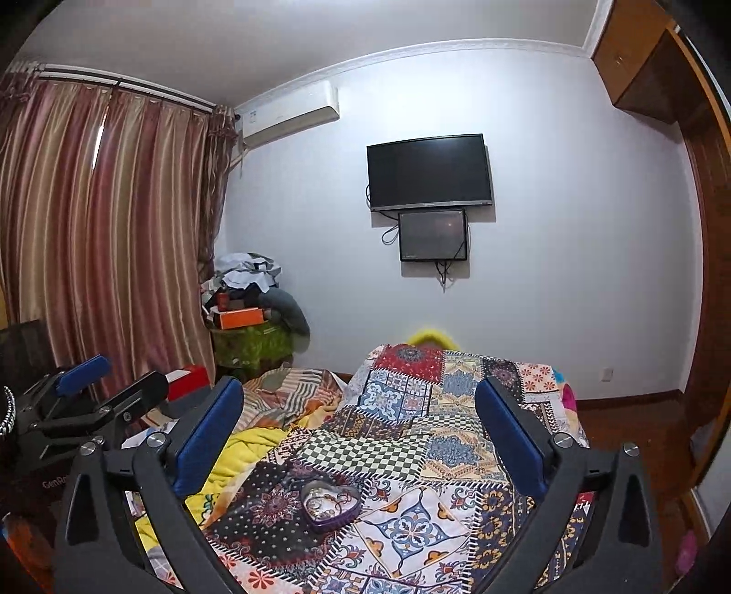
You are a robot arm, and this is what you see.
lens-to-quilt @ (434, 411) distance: 757 mm
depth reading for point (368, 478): 441 mm
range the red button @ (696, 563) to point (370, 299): no red button visible
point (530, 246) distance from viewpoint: 1371 mm
